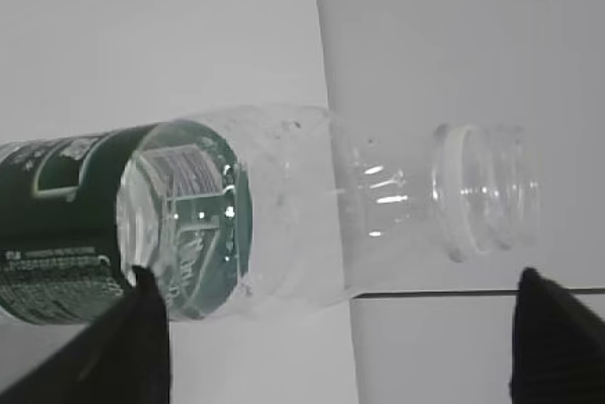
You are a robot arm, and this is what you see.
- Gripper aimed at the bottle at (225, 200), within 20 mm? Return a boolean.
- False
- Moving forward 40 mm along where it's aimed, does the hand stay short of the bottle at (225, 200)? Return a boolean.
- True
